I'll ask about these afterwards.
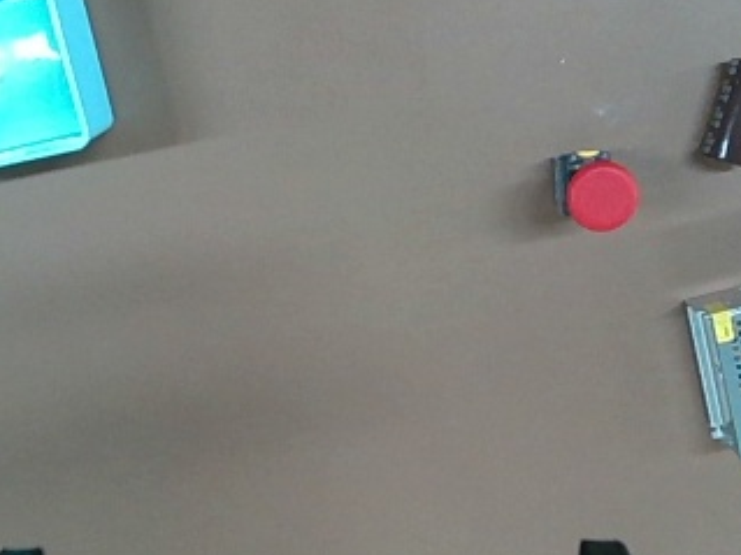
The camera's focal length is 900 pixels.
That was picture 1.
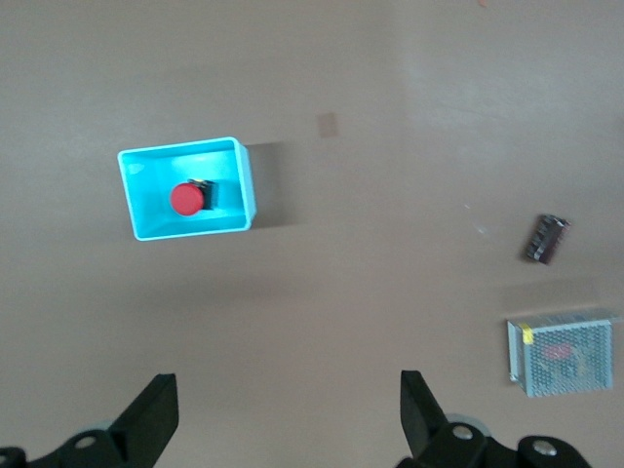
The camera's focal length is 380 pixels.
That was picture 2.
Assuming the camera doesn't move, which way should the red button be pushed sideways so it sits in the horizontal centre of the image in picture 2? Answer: right
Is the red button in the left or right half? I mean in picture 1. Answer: right
